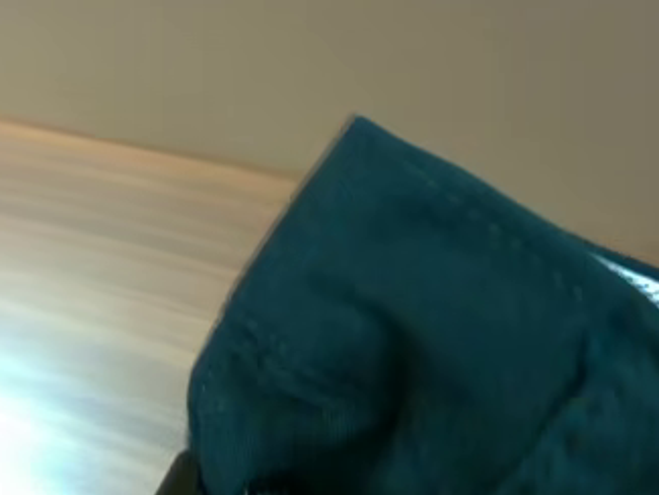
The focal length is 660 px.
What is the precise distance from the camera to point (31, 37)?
0.483 meters

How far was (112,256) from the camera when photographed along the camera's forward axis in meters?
0.484

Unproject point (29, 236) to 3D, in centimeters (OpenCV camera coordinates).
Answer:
(-24.1, -0.9, 49.9)

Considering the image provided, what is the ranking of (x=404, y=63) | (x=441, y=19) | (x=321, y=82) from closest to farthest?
(x=441, y=19) < (x=404, y=63) < (x=321, y=82)

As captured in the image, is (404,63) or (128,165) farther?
(128,165)

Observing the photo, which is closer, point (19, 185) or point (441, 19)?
point (441, 19)

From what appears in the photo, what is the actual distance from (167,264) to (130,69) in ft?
0.491

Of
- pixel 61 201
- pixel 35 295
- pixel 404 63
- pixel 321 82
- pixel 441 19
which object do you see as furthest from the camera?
pixel 61 201

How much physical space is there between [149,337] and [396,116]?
22.1cm

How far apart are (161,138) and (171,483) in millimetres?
490

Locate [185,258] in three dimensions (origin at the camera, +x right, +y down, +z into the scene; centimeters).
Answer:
(-10.8, 0.8, 48.1)

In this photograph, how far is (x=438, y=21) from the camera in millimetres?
365

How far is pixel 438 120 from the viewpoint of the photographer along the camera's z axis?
424 millimetres

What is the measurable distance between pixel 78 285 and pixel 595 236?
0.360 m

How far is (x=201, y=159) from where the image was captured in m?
0.542

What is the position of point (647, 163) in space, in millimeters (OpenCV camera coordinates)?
(175, -47, 402)

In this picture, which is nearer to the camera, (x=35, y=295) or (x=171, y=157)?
(x=35, y=295)

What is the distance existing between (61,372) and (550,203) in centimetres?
34.2

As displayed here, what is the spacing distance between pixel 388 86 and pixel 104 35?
20.8 cm

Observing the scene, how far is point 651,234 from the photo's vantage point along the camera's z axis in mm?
448

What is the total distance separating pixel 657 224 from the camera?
1.437 ft

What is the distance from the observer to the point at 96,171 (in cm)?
54.0

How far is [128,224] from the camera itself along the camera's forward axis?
0.504 m
